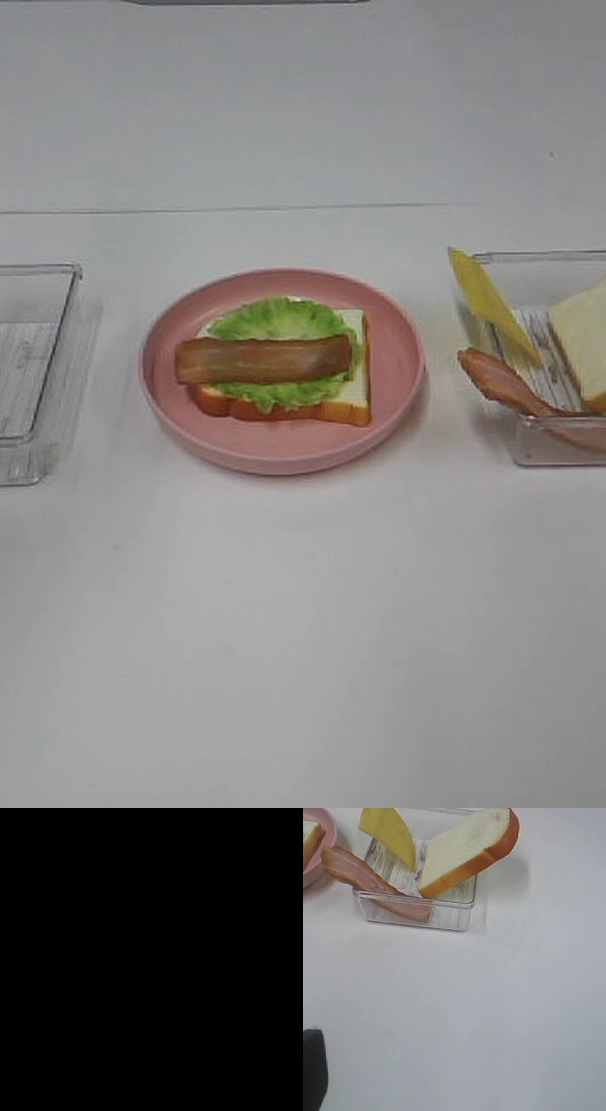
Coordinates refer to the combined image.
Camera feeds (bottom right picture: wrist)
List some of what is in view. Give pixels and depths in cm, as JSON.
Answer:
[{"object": "cheese", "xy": [390, 828], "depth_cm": 51.0}, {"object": "bread slice", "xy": [470, 848], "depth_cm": 44.7}]

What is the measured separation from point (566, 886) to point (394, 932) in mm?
231

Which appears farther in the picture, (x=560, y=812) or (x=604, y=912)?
(x=560, y=812)

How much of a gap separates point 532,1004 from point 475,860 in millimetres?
168

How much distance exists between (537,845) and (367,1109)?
41.3cm

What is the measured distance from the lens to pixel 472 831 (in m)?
0.47

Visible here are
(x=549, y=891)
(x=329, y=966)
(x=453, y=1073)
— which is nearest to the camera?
(x=453, y=1073)

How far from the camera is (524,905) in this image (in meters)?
0.49

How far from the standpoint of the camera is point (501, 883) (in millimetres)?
515

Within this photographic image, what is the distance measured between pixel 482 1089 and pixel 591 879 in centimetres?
32.5

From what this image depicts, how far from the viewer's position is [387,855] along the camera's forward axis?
50.8cm

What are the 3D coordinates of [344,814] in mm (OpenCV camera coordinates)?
(-159, -212, 600)

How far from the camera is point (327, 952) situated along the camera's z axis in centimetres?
43.9

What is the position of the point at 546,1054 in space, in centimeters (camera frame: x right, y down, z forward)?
(8.5, 8.8, 36.5)

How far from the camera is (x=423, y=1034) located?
1.241 ft

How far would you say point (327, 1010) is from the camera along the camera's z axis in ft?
1.29

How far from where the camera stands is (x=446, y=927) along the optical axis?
459mm

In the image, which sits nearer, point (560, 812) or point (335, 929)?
point (335, 929)
